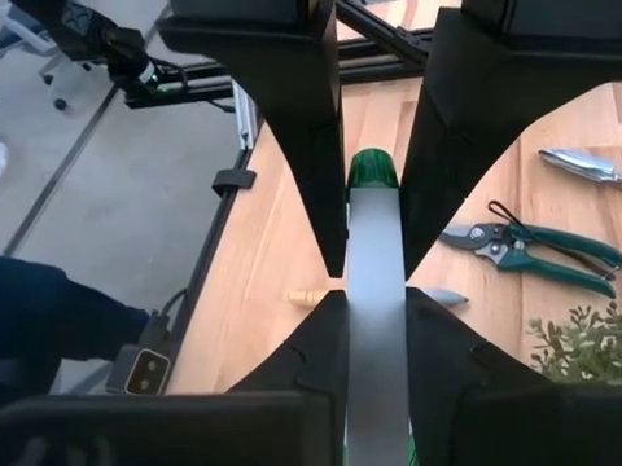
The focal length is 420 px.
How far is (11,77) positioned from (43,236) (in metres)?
1.93

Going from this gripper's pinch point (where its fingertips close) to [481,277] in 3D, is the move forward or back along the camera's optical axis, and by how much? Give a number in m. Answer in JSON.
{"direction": "forward", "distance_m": 0.273}

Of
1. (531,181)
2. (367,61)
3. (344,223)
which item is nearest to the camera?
(344,223)

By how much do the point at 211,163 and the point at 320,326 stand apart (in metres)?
1.94

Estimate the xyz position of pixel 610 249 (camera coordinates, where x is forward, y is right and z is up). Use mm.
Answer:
(340, 254, -14)

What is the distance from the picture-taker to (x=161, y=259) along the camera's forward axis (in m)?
1.72

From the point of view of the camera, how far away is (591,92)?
1.450 feet

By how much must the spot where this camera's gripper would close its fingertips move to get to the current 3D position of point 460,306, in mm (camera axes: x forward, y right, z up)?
(266, 120, -47)

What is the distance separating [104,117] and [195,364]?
8.084 feet

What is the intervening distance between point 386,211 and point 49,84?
3.53 metres

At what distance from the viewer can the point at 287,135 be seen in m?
0.09

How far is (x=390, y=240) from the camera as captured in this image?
0.350 feet

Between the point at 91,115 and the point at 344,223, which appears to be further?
the point at 91,115

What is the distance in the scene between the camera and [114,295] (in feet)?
5.60

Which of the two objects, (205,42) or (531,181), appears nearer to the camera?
(205,42)

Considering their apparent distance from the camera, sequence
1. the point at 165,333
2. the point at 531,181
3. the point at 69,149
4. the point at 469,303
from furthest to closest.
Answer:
1. the point at 69,149
2. the point at 165,333
3. the point at 531,181
4. the point at 469,303

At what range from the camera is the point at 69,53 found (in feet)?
2.06

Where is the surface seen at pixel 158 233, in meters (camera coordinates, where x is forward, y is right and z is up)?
(1.809, -0.642, -0.003)

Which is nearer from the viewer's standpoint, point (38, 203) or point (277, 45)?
point (277, 45)

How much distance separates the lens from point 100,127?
245.3cm

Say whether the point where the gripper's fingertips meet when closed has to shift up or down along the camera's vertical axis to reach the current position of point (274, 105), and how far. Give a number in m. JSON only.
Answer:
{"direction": "up", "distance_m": 0.045}

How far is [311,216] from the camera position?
0.11 meters

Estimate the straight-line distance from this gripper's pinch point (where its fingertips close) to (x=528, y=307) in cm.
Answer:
30.3

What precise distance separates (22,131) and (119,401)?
130.91 inches

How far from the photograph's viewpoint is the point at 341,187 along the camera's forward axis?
0.10 metres

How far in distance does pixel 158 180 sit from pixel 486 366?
2.09 meters

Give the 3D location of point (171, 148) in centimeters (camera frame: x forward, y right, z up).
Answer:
(210.2, -68.3, 41.7)
